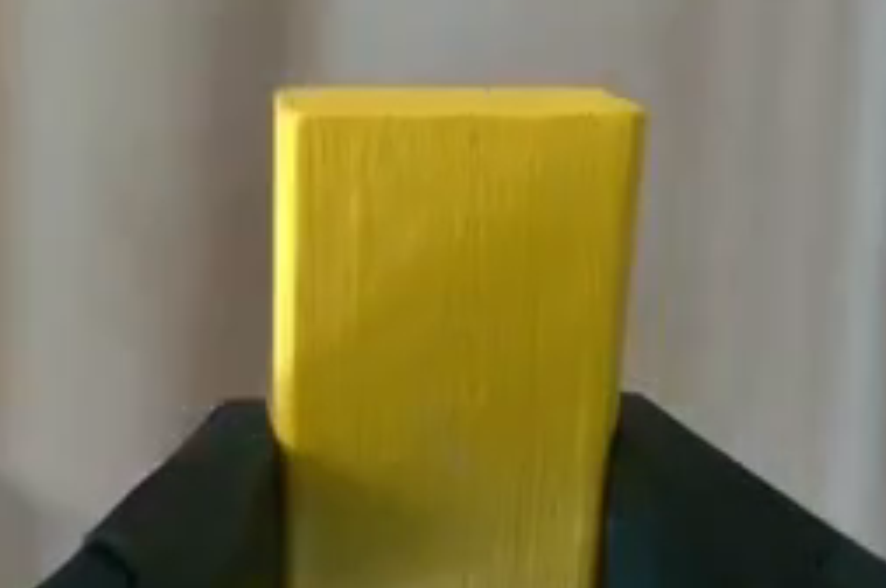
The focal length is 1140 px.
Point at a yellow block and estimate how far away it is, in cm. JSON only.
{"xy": [450, 187], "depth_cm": 8.8}
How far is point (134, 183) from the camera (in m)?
0.17
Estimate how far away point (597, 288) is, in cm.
9.0
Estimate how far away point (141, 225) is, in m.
0.17
